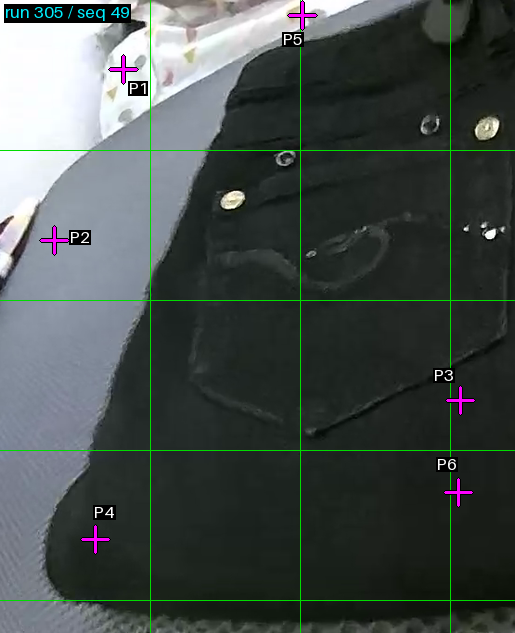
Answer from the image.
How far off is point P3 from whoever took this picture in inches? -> That's 6 inches.
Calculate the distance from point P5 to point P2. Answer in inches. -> I get 20 inches.
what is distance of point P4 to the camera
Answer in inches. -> Close to 8 inches.
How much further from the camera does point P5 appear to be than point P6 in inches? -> It's 25 inches farther away.
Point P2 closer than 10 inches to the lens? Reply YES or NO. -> NO.
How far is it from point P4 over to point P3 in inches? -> Close to 6 inches.
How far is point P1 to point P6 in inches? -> About 39 inches, straight-line.
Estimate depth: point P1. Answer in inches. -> It's roughly 37 inches from the lens.
